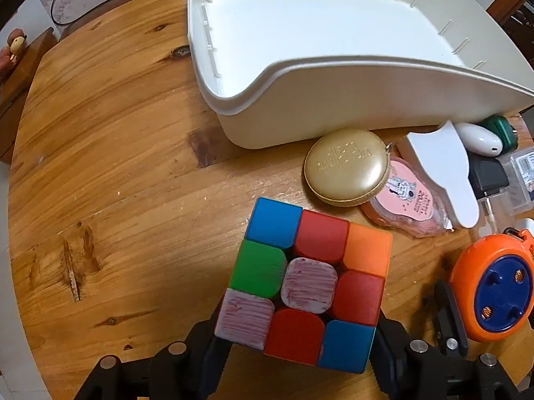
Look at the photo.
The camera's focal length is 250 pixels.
Input: If the orange round gadget were pushed directly toward the centre of the photo, which way would it move in the image, left or right?
Output: left
Input: Numbering the items starting from the image's left edge, which gets number 1, the orange round gadget or the colour cube @ 302,297?
Output: the colour cube
